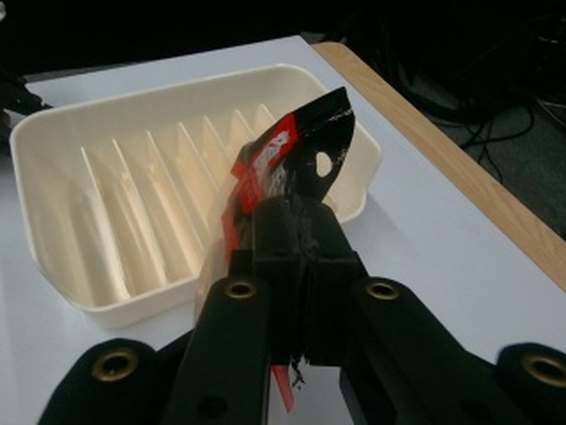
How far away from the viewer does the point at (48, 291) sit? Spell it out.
twenty-seven centimetres
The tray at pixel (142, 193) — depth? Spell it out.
thirty-three centimetres
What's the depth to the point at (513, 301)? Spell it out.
thirty-four centimetres
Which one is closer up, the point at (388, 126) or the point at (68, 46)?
the point at (388, 126)
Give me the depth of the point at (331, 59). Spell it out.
fifty-six centimetres
